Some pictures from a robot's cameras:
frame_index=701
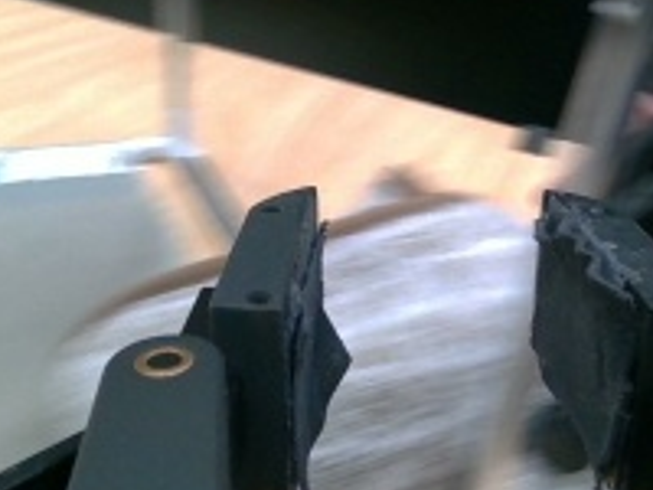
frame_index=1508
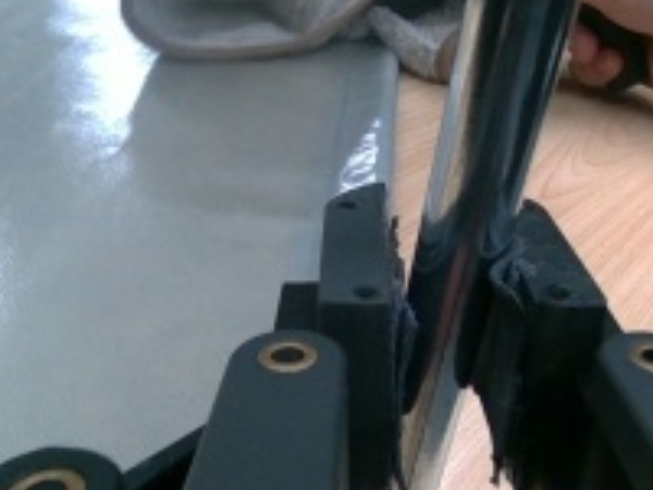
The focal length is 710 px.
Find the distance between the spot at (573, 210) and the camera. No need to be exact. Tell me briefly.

Close to 289 mm.

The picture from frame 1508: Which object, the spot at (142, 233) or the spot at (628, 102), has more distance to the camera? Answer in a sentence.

The spot at (628, 102) is deeper.

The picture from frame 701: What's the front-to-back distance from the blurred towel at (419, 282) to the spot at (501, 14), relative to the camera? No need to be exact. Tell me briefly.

About 581 mm.

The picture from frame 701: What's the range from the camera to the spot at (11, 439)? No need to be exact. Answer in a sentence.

The depth is 213 mm.

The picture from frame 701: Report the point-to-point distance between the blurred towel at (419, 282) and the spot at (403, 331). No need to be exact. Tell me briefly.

15 mm or so.

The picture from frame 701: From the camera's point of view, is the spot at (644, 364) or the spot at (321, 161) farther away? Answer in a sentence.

The spot at (321, 161) is farther.

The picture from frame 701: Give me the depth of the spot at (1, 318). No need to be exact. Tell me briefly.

256 mm from the camera.

